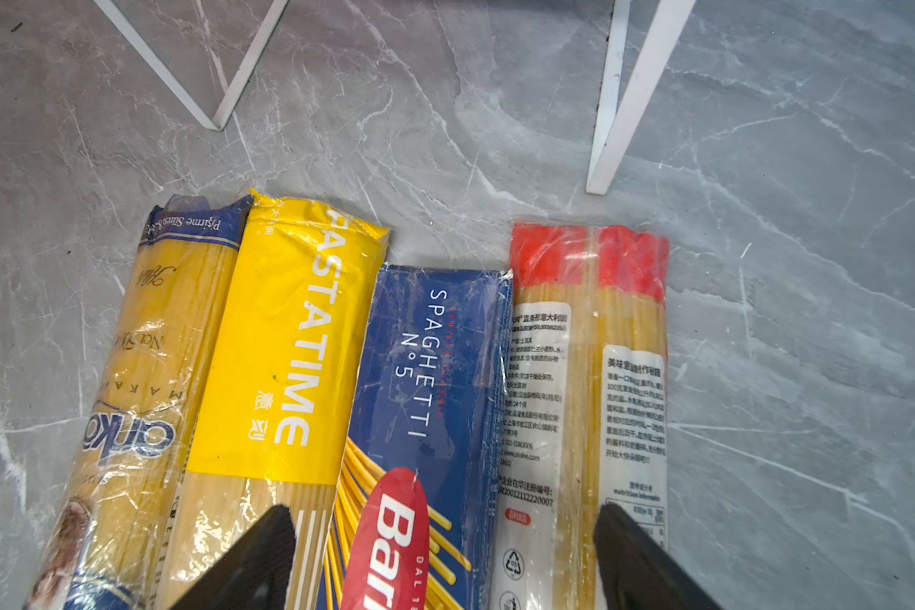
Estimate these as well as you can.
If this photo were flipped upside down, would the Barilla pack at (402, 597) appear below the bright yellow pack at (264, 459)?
no
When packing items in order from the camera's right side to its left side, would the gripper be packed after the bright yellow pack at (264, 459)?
no
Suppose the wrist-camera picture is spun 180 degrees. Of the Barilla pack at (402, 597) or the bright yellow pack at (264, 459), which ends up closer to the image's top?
the Barilla pack
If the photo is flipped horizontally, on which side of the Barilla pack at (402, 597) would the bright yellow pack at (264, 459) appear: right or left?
right
